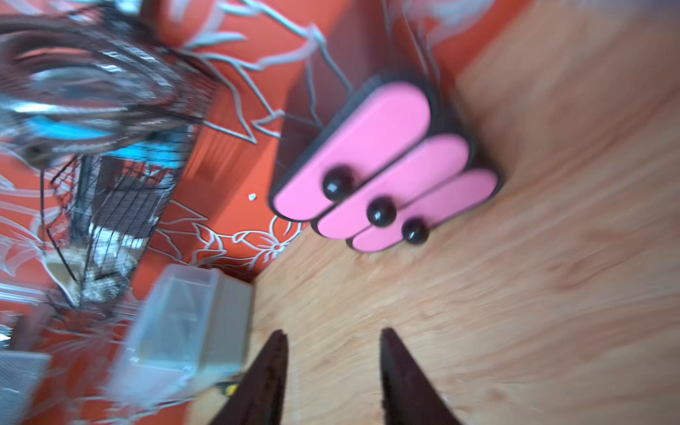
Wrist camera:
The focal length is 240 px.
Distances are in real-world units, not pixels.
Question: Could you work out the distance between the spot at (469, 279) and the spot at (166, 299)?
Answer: 56.6cm

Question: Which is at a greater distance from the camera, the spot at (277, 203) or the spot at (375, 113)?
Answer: the spot at (277, 203)

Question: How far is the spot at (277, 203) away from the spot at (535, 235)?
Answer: 24.2cm

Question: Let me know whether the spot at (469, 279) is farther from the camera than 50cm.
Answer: no

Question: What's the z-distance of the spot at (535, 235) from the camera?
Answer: 21.2cm

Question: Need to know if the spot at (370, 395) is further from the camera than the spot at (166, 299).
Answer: no

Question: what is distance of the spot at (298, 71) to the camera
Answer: 35.5cm

